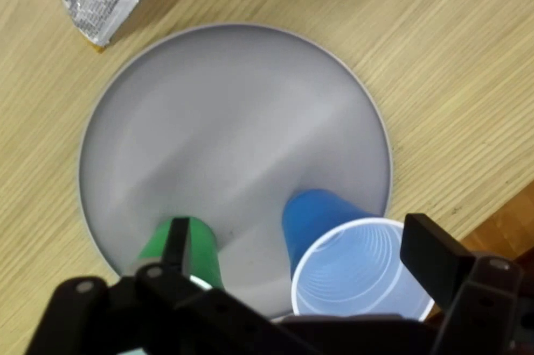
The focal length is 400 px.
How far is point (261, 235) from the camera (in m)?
0.352
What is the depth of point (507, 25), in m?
0.303
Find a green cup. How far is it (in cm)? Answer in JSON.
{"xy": [203, 245], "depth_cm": 30.4}
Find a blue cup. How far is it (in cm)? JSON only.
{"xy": [316, 219], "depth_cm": 27.3}
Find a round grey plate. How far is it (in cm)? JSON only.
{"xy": [230, 116], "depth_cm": 32.3}
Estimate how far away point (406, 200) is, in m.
0.345
